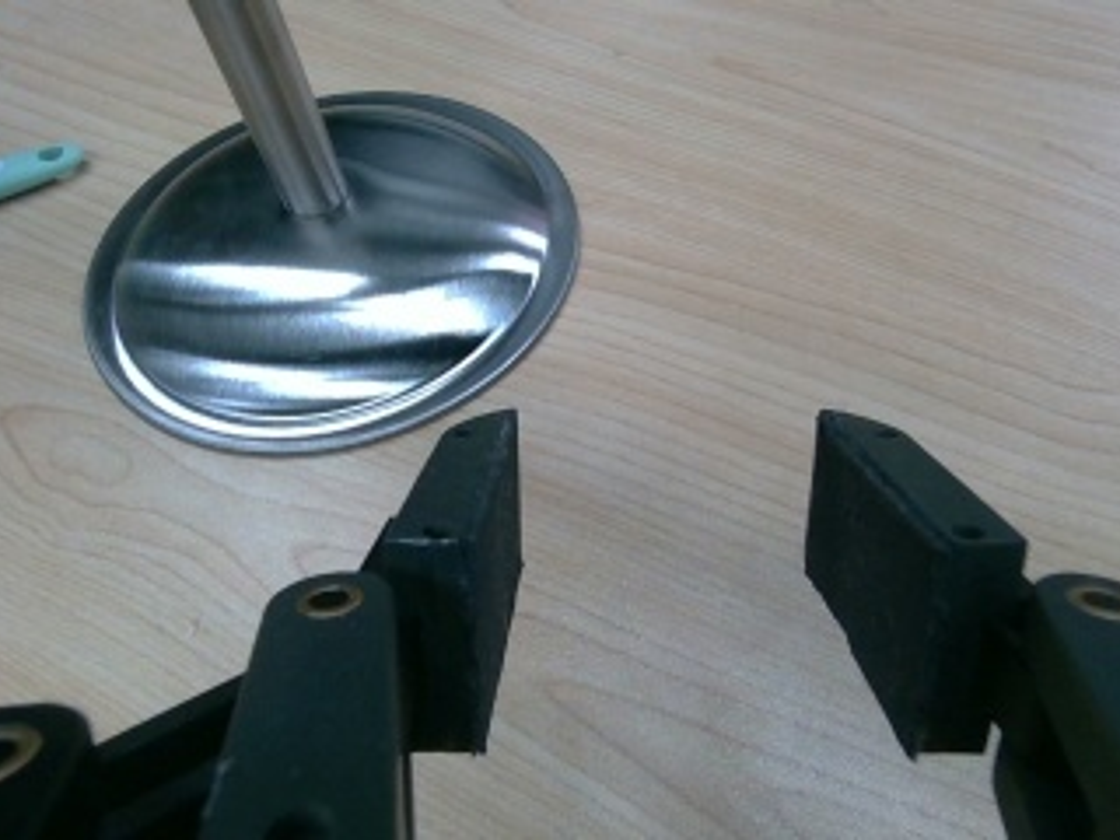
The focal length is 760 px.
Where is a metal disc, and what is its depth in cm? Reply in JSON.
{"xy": [295, 334], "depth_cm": 20.9}
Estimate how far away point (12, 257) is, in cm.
23.5
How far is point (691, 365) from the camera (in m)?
0.206
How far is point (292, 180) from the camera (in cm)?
20.6
